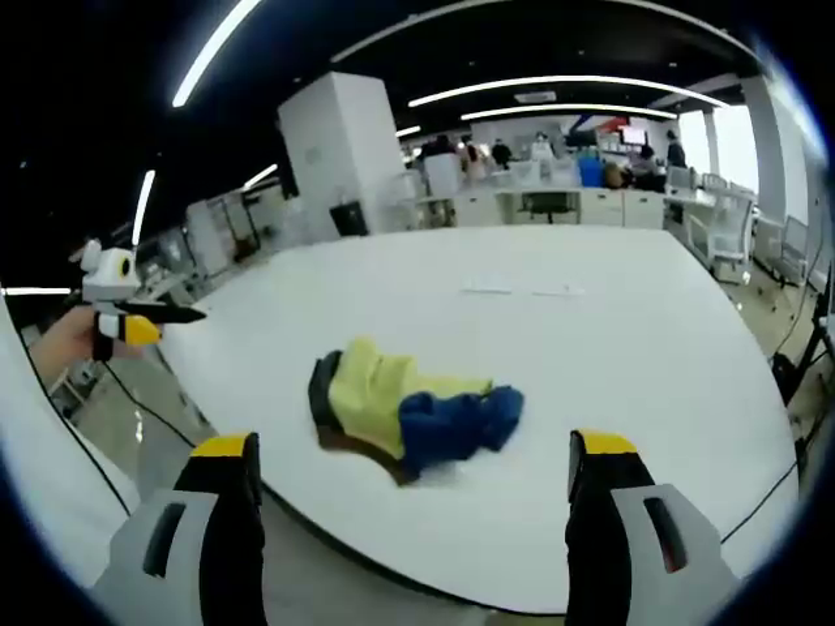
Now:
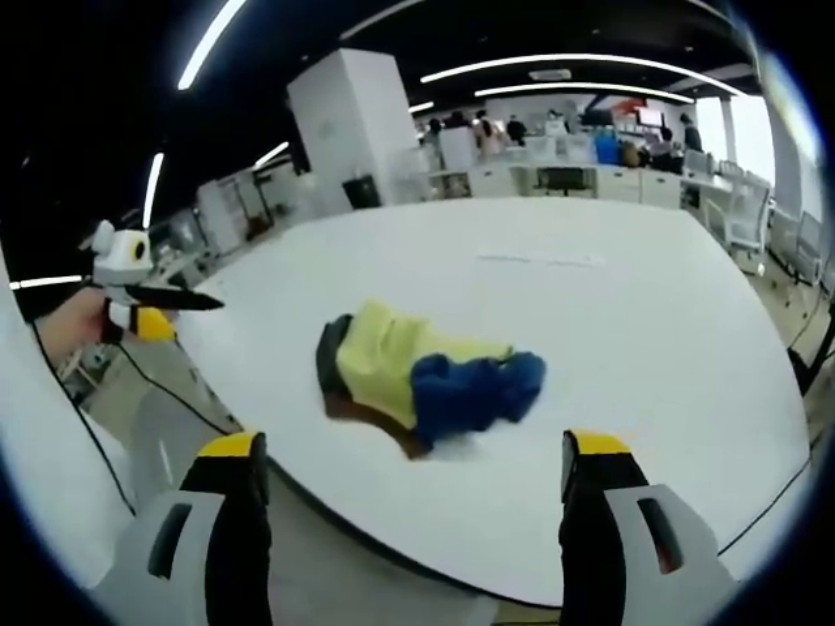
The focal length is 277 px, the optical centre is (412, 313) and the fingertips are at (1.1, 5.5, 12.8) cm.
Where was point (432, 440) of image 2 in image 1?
[419, 469]
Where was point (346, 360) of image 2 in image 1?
[337, 396]
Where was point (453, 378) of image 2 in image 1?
[437, 414]
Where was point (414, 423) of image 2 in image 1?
[402, 454]
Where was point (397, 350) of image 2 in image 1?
[384, 387]
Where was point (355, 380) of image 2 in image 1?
[346, 414]
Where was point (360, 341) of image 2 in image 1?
[350, 377]
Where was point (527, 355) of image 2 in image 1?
[507, 389]
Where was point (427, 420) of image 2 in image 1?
[414, 452]
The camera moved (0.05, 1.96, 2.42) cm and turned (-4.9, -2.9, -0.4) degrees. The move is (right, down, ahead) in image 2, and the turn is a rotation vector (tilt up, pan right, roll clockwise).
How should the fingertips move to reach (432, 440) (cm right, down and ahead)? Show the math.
In image 1: (419, 469)
Lens distortion: too large to triangulate
Depth by eye ≈ 26.3 cm
Right of the camera ≈ 2.0 cm
Down from the camera ≈ 13.0 cm
From the fingertips = (right, down, depth) - fingertips = (2.0, 13.0, 26.3) - (1.1, 5.5, 12.8) = (0.9, 7.5, 13.5) cm
Between the fingers? no
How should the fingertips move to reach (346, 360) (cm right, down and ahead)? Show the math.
In image 1: (337, 396)
Lens distortion: small
Corrected for the turn = (337, 396) rotated by (4.9, 2.9, 0.4) degrees = (353, 369)
Shift in y = 369 - 360 = 9 px, too small to triangulate
Depth by eye ≈ 33.7 cm
Right of the camera ≈ -8.3 cm
Down from the camera ≈ 5.9 cm
From the fingertips = (right, down, depth) - fingertips = (-8.3, 5.9, 33.7) - (1.1, 5.5, 12.8) = (-9.4, 0.4, 20.9) cm
Between the fingers? no
